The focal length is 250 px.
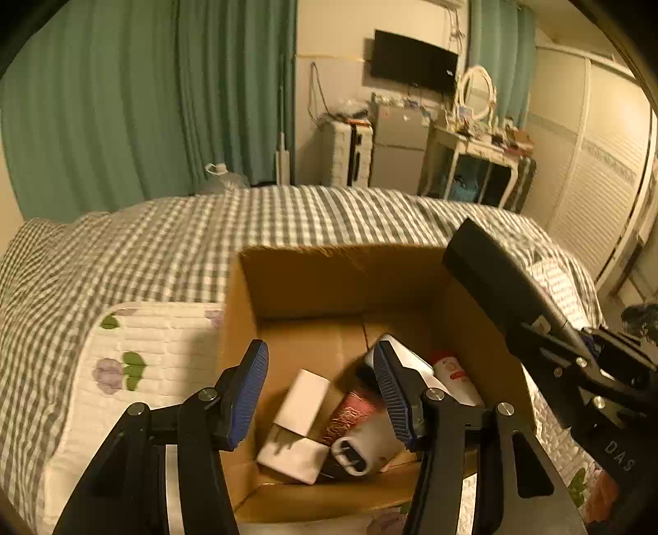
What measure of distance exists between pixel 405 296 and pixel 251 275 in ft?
0.530

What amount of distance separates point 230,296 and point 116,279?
0.236 metres

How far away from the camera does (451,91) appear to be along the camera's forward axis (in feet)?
4.632

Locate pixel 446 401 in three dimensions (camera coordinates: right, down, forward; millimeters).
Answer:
(44, 41, 72)

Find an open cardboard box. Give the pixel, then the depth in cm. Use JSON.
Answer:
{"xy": [288, 284], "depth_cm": 22.3}

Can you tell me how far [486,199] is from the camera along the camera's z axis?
199.6 centimetres

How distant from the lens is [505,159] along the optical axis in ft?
4.738

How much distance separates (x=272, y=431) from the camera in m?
0.182

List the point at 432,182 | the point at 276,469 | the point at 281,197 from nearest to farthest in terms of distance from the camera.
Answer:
the point at 276,469
the point at 281,197
the point at 432,182

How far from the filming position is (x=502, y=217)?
1.532 ft

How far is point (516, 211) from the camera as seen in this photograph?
5.837 ft

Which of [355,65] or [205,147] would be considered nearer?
[355,65]

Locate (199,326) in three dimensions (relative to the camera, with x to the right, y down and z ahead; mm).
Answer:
(-128, 48, 248)

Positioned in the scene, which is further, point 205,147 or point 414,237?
point 205,147

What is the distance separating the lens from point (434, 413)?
70mm

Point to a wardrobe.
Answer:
[596,185]

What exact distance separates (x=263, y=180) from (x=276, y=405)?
6.896 feet

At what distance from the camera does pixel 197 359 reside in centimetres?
22.6

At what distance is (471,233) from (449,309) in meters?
0.131

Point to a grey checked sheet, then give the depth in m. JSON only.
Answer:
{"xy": [165, 247], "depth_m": 0.319}

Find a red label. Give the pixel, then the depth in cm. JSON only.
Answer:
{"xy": [452, 377], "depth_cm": 19.6}
